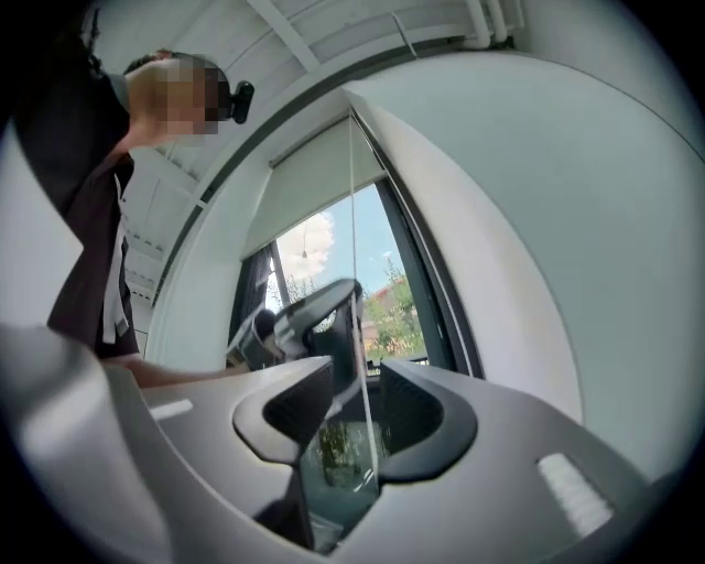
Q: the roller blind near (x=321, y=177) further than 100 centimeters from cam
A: No
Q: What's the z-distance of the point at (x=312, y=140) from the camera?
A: Looks like 91.8 centimeters.
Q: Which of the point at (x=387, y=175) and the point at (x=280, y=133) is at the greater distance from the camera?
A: I think the point at (x=280, y=133).
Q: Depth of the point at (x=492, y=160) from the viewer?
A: 8.3 centimeters, roughly.
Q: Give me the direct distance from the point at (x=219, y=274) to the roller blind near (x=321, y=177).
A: About 58.9 centimeters, straight-line.
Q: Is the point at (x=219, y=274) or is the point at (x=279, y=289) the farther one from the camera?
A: That's the point at (x=279, y=289).
